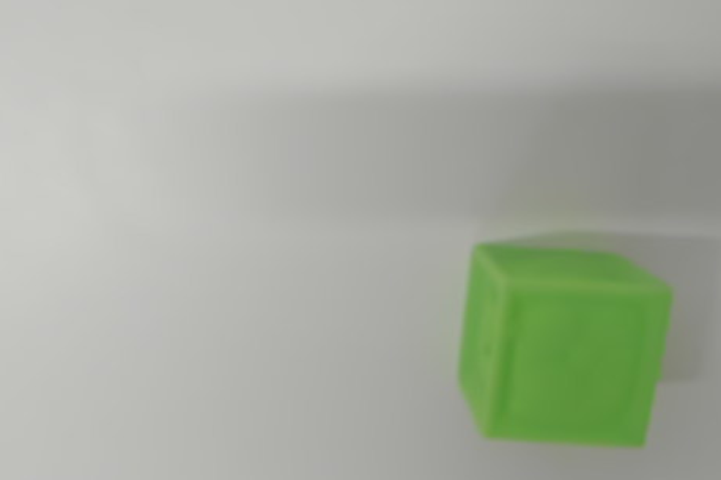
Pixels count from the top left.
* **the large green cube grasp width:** 69mm
